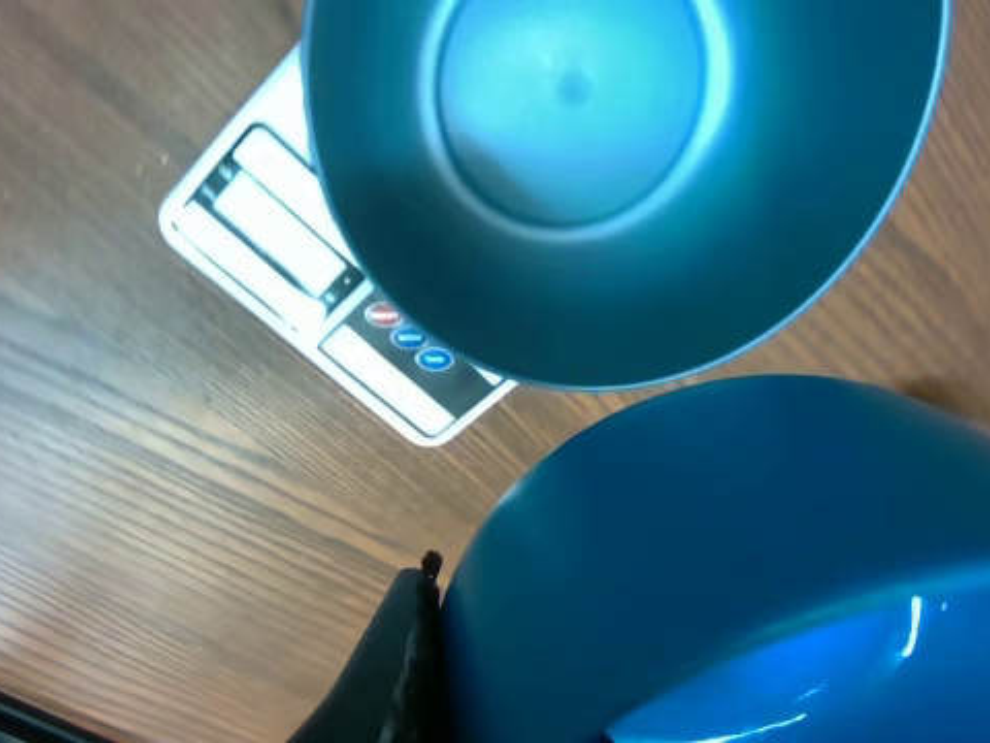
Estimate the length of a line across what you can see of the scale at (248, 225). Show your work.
Physical span ≈ 15.4 cm
Edges: (223, 131), (428, 445)
Span in the image = √((428 - 223)² + (445 - 131)²) = 375 px
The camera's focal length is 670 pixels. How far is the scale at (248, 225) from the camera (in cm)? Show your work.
Distance = focal length × physical span / span in the image = 670 × 15.4 / 375 = 27.5 cm
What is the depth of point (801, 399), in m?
0.082
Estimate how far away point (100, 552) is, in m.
0.328
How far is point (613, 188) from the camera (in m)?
0.249
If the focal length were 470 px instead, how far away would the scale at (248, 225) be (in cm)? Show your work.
Distance = focal length × physical span / span in the image = 470 × 15.4 / 375 = 19.3 cm
